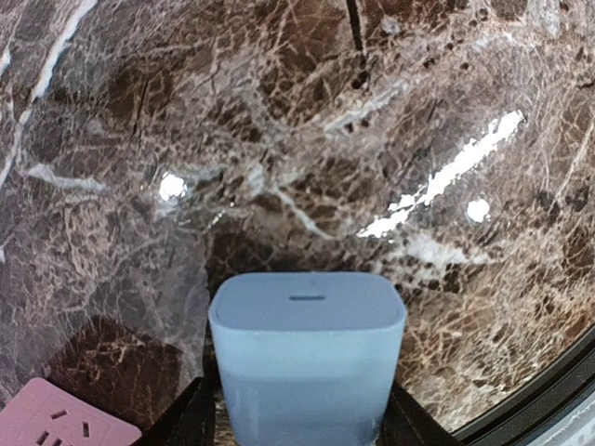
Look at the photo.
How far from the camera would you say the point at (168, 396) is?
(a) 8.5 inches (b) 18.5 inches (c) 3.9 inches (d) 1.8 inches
(c)

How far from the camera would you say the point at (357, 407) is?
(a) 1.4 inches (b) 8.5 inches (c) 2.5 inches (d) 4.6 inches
(c)

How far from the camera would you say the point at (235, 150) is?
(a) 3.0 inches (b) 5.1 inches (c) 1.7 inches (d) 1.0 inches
(a)

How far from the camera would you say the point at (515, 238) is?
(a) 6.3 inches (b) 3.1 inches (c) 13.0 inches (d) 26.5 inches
(b)

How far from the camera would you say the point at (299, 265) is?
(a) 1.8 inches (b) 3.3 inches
(b)

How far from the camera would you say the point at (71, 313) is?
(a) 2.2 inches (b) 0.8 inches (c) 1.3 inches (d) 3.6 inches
(d)

